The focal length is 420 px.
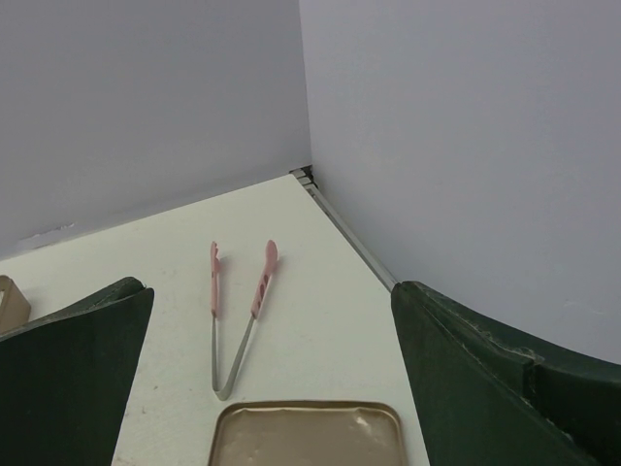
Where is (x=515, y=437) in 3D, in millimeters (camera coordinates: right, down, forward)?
(37, 37, 78)

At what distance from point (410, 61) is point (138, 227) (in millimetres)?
513

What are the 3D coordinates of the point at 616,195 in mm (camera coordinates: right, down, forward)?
(209, -26, 303)

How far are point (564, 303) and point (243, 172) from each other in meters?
0.583

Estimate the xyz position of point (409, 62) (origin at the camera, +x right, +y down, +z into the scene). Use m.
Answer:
(0.108, -0.186, 0.467)

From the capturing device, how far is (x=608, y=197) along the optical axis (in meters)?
0.308

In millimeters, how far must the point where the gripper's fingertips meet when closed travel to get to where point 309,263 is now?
465

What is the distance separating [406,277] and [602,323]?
0.290 m

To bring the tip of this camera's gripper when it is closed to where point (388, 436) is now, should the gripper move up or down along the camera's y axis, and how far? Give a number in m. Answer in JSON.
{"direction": "down", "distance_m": 0.179}

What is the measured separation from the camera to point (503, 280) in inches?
17.27

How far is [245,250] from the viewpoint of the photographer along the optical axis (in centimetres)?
64.5

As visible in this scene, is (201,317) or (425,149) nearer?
(425,149)

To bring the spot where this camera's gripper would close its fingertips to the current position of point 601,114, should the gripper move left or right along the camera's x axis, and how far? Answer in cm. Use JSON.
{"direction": "right", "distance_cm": 20.9}

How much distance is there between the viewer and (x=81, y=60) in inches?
23.34

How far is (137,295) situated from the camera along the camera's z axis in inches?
5.25

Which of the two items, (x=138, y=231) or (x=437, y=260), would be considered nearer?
(x=437, y=260)

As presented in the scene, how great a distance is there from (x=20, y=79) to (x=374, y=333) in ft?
1.986

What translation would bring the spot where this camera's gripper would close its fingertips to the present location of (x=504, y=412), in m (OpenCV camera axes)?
(0.051, 0.016, -0.066)

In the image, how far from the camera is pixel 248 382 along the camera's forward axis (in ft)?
1.534

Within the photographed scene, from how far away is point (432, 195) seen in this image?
0.506 meters

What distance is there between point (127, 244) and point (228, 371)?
325mm

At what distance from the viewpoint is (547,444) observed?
70mm

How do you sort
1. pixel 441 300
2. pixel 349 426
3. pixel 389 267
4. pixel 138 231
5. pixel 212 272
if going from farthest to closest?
pixel 138 231
pixel 389 267
pixel 212 272
pixel 349 426
pixel 441 300

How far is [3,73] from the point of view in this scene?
561 millimetres

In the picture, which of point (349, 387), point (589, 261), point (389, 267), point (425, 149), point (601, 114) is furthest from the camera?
point (389, 267)

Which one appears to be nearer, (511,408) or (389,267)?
(511,408)

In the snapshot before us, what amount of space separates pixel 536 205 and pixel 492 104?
9.5 centimetres
